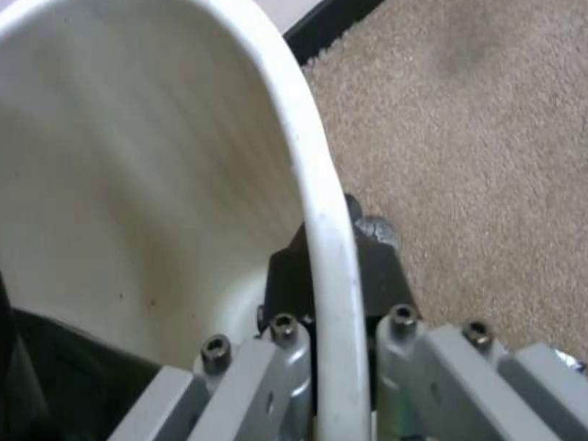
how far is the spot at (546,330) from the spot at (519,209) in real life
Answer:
Approx. 8.3 centimeters.
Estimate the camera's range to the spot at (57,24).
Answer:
Approx. 16.1 centimeters.
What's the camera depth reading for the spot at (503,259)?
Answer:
Approx. 31.1 centimeters.
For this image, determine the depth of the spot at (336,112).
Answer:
Approx. 43.0 centimeters.
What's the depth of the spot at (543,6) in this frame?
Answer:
Approx. 37.5 centimeters.
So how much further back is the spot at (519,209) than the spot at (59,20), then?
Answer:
Approx. 15.9 centimeters.
